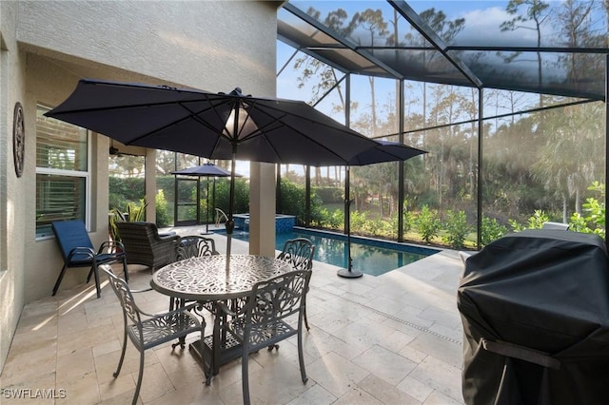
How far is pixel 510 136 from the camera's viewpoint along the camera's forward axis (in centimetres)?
643

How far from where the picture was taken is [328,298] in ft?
12.7

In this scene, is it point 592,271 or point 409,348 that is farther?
point 409,348

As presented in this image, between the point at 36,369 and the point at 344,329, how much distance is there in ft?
9.07

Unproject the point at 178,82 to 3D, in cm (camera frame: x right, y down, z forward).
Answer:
(-181, -172, 396)

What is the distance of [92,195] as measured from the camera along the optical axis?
4773 mm

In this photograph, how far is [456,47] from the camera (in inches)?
196

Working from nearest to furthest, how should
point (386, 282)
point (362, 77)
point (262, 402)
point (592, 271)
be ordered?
point (592, 271), point (262, 402), point (386, 282), point (362, 77)

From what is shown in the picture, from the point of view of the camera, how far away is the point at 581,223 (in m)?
4.87

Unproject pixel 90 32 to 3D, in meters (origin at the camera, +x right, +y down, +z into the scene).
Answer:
(-2.47, -1.96, 3.19)

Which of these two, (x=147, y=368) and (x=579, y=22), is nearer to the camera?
(x=147, y=368)

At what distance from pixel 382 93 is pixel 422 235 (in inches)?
179

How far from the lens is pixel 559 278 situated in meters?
0.99

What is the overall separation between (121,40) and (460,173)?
24.6ft

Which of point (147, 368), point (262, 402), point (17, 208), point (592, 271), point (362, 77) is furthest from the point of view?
point (362, 77)

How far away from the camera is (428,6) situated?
4.29 meters

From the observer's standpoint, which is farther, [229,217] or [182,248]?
[182,248]

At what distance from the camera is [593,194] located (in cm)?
532

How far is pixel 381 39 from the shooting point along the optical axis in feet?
19.4

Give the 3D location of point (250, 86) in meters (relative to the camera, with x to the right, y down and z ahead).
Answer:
(-0.97, -2.10, 4.97)

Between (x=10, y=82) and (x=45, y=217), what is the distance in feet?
7.47

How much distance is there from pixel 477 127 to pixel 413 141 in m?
1.58

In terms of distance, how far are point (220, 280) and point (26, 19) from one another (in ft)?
10.9
